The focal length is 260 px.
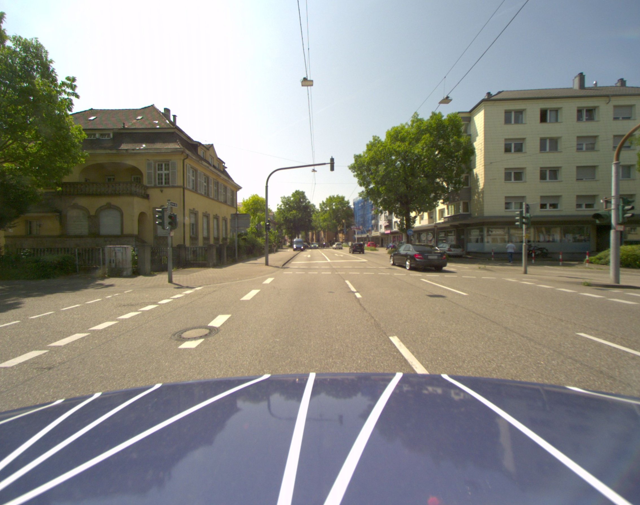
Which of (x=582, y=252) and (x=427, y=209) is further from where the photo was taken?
(x=582, y=252)

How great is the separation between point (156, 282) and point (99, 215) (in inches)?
471

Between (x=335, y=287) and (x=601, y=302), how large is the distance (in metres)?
8.08

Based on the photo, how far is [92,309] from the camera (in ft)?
23.1

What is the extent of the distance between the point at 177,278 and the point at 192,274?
1.37 metres

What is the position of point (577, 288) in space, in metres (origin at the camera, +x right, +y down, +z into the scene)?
(9.95, 1.39, 10.29)

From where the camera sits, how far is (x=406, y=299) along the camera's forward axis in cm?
812

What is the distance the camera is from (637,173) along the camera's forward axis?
21.7 meters

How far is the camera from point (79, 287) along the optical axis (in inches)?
406

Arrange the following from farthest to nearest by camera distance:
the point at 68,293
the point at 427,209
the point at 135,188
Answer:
the point at 427,209, the point at 135,188, the point at 68,293

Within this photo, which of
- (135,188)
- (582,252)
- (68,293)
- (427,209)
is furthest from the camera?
(582,252)

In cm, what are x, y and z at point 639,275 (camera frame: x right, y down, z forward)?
(1942, 139, 1628)

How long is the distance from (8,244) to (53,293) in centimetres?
1590

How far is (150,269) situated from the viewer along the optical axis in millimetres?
12937

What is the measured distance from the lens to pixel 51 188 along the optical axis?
16.5 meters

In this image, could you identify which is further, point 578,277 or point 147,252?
point 578,277

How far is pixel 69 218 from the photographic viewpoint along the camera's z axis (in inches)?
718

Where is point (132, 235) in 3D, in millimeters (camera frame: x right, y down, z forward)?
(-13679, -1248, 18195)

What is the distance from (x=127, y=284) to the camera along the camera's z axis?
10.9 m

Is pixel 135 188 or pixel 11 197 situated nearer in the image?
pixel 11 197

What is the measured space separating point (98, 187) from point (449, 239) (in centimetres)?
3569

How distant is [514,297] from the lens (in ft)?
28.0

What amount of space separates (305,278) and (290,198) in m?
60.1
